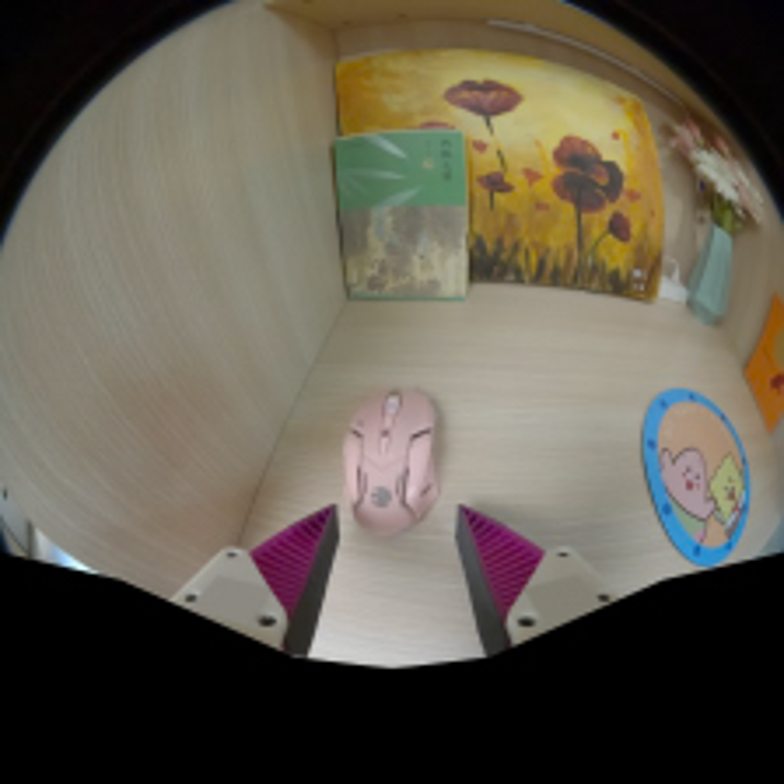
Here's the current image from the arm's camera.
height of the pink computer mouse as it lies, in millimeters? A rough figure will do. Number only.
38
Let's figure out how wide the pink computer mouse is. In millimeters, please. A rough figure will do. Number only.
62
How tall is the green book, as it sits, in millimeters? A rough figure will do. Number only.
221
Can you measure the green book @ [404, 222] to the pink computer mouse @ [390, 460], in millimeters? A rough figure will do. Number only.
297
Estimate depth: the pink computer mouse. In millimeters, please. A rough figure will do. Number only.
199
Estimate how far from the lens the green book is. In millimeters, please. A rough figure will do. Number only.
345
